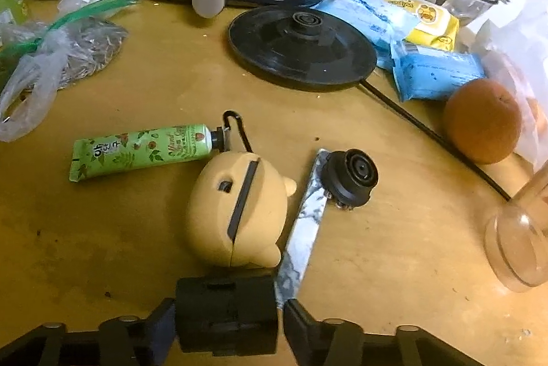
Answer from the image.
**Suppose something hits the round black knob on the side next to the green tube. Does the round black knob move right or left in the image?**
right

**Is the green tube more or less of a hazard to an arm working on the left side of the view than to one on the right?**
more

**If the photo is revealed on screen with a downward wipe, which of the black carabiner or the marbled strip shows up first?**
the black carabiner

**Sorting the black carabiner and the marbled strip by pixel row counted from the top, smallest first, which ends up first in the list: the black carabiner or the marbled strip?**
the black carabiner

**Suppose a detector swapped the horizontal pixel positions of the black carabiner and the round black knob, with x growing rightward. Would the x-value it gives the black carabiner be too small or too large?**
too large

